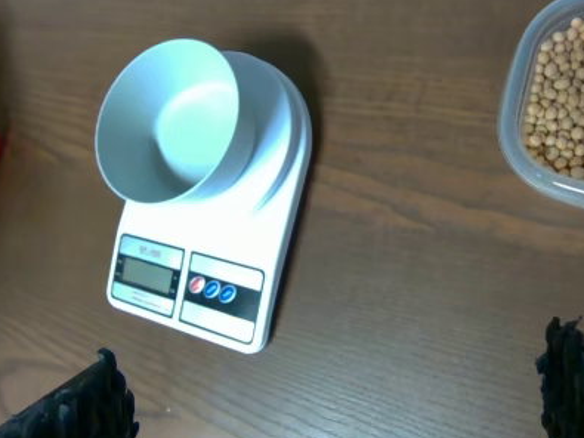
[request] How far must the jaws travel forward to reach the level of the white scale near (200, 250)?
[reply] ~25 centimetres
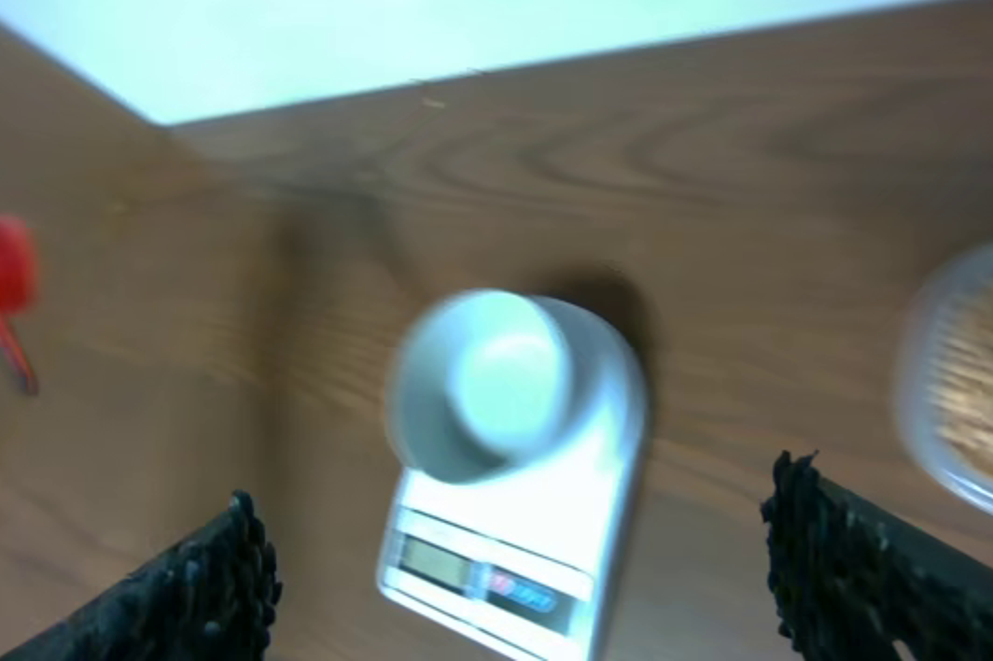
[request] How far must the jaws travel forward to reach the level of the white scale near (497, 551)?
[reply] ~21 centimetres
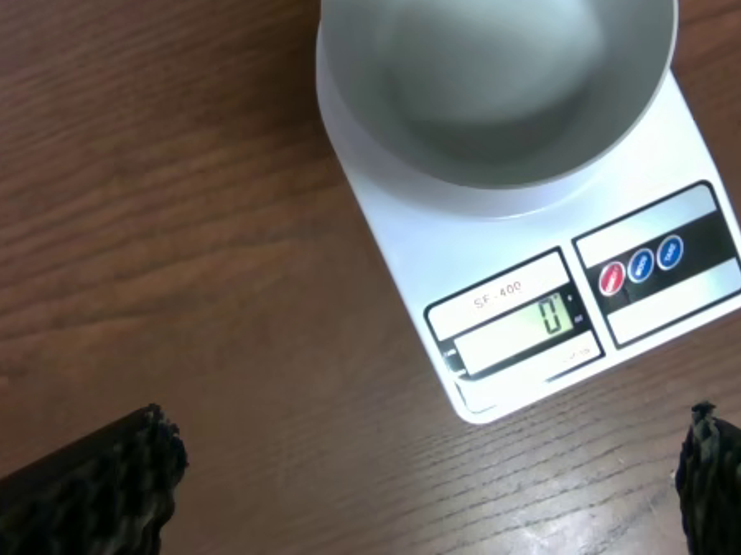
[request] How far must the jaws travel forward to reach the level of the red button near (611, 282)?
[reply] ~14 centimetres
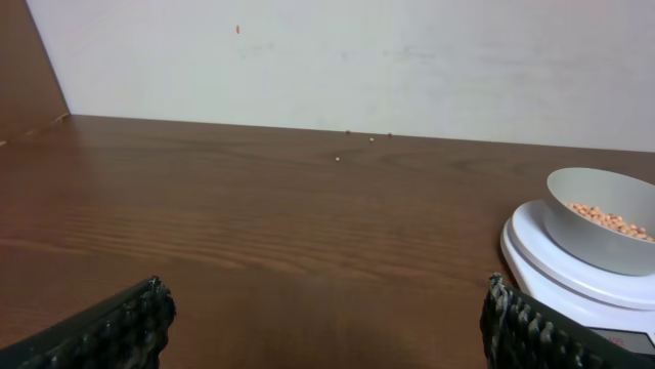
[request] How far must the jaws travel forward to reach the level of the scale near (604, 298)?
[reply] ~13 centimetres
